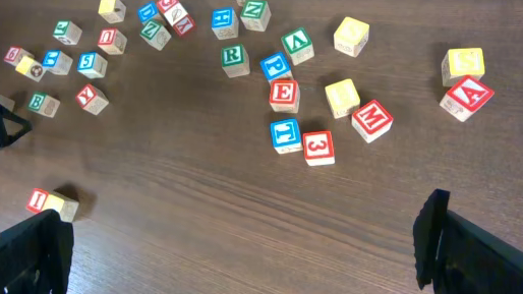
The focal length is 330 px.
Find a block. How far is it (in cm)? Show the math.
Pixel: (466, 96)
Endpoints: (453, 85), (478, 110)
Size in pixels = √((478 - 453)² + (110 - 85)²) = 35 px
Physical size ≈ 3.3 cm
Depth = focal length · physical size / size in pixels = 330 · 3.3 / 35 = 31.1 cm
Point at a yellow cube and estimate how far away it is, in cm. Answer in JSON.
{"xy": [464, 62], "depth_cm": 33.9}
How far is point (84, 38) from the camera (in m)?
0.589
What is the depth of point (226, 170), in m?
0.413
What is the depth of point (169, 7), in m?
0.505
